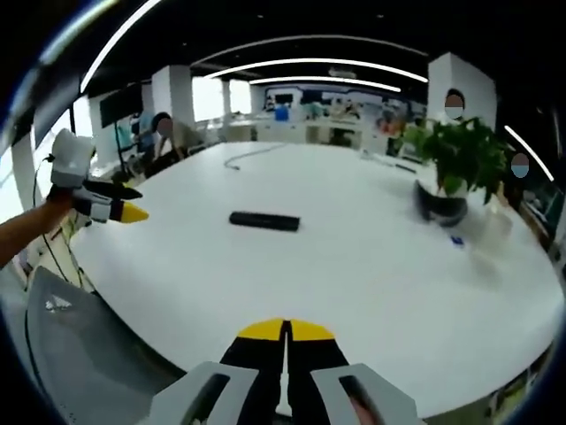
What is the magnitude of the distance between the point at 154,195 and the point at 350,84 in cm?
523.0

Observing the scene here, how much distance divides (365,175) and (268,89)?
17.400 ft

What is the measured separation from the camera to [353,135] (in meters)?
2.640

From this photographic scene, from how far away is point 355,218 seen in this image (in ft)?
1.317

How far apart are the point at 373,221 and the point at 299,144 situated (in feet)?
2.704

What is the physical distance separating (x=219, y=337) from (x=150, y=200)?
545mm

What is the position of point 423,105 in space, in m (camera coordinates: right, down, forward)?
(3.420, -3.024, 2.891)

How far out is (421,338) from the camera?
170 millimetres

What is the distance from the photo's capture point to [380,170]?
690 mm

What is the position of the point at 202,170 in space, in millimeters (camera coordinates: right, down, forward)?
(-343, -244, 710)

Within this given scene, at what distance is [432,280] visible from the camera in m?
0.245

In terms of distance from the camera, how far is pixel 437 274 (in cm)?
25.3

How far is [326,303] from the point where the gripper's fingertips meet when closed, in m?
0.127

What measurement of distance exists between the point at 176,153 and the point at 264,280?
2270 mm

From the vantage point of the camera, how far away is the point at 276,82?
4132 millimetres

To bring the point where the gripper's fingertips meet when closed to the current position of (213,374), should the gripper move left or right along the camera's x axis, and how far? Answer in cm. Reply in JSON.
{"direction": "left", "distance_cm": 3.6}

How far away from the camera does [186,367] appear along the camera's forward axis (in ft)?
0.508

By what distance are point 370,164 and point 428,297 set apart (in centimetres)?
69.2

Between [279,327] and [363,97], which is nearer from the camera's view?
[279,327]

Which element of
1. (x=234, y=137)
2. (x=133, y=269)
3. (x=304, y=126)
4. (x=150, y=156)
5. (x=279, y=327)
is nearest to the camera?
(x=279, y=327)

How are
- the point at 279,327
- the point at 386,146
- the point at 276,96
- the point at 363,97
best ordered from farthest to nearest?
1. the point at 276,96
2. the point at 363,97
3. the point at 386,146
4. the point at 279,327

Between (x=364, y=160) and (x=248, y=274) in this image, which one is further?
(x=364, y=160)

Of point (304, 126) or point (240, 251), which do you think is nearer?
point (240, 251)

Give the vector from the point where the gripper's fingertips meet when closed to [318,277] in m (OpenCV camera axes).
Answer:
(0.041, 0.019, 0.147)

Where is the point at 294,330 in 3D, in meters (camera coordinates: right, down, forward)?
(0.005, 0.051, 0.083)

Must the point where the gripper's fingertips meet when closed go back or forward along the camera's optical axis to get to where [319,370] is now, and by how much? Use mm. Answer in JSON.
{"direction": "back", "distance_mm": 72}

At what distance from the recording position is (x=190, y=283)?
0.858 feet
